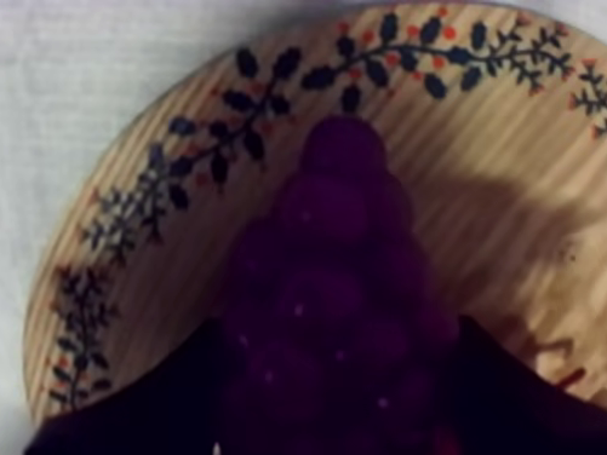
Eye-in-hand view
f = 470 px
Tell me how far into the scene pixel (x=571, y=283) sits, measured from the camera. Measure in centimeters.

14.7 cm

how far away is pixel (x=508, y=55) from the camera in this shot
Measure in centimeters.

11.5 cm

How much is the distance from pixel (x=571, y=283) to pixel (x=370, y=153) in centimeters?

9.4 cm

Ranking pixel (x=244, y=79) and pixel (x=74, y=326) by distance from the camera, which comes out farther?

Pixel (x=74, y=326)

In this picture, how far from the camera is pixel (x=557, y=199) in centimeters?

13.4 cm

Assess if pixel (x=370, y=153) is at a larger distance from the camera than pixel (x=453, y=240).

No

If you stretched a string from pixel (x=557, y=199) straight to pixel (x=508, y=55), how long would it be in centimeters?

5.0 cm

